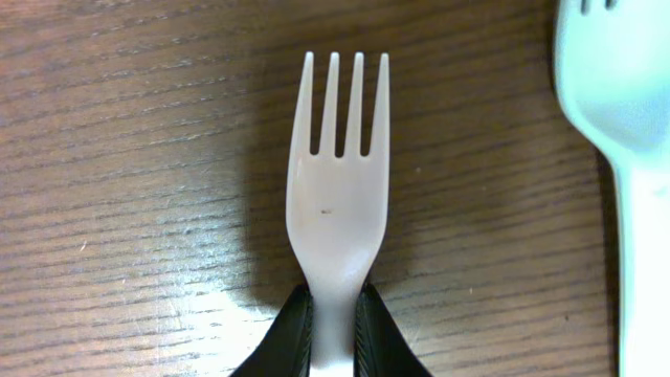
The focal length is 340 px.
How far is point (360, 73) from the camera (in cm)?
8.2
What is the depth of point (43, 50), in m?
0.082
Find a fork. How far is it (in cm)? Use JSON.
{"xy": [336, 184], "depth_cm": 8.7}
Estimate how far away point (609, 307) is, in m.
0.096
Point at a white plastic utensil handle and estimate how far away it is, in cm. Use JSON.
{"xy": [643, 184], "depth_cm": 8.2}
